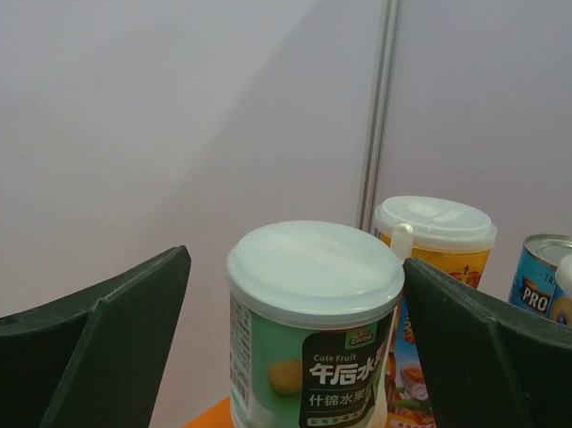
Point <414, 22> — depth?
Answer: Roughly 0.720 metres from the viewpoint.
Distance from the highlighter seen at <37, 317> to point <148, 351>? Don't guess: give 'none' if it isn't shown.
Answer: none
Let me know whether point <256, 109> is farther from the camera than 1 metre. Reply YES or NO.
Answer: NO
Do you see a green-labelled can anywhere? Reply YES or NO.
Answer: YES
